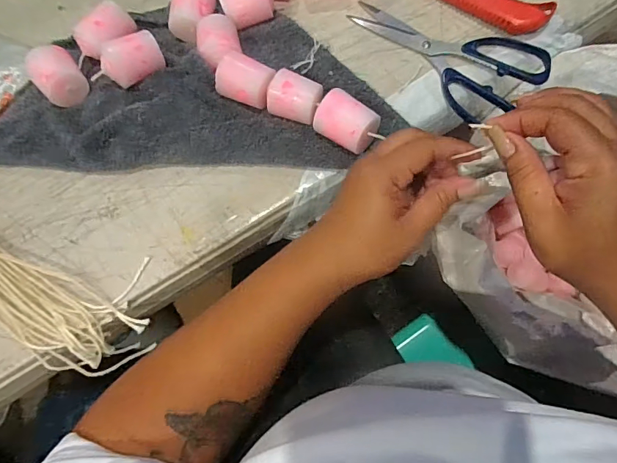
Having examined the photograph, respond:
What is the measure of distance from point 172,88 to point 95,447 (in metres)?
0.263

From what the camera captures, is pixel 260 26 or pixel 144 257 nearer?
pixel 144 257

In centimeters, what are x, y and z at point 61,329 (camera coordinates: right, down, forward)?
(-17.8, 7.0, 32.8)

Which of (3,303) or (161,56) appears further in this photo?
(161,56)

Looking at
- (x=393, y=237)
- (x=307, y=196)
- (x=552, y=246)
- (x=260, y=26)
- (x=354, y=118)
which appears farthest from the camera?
(x=260, y=26)

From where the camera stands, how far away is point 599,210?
206 millimetres

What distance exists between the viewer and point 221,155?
1.130ft

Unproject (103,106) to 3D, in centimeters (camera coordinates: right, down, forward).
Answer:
(-17.7, -11.0, 37.5)

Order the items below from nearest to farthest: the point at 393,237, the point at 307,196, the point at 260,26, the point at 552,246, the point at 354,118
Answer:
the point at 552,246
the point at 393,237
the point at 354,118
the point at 307,196
the point at 260,26

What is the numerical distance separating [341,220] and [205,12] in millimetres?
243

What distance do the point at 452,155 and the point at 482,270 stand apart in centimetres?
16.0

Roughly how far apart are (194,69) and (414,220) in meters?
0.223

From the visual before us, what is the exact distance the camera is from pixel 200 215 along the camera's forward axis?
1.128 ft

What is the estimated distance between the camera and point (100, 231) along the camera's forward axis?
0.348m

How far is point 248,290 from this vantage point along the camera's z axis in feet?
0.959

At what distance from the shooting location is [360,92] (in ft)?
1.165

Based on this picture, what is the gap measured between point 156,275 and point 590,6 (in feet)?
1.492

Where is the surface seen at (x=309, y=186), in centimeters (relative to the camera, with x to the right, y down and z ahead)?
(0.1, -3.7, 34.6)

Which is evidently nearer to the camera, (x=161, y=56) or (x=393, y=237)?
(x=393, y=237)

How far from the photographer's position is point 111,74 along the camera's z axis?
36.3cm

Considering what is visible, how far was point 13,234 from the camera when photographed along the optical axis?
35.0 cm

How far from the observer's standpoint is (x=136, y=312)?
0.345 meters

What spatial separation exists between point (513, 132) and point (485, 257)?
0.174 meters
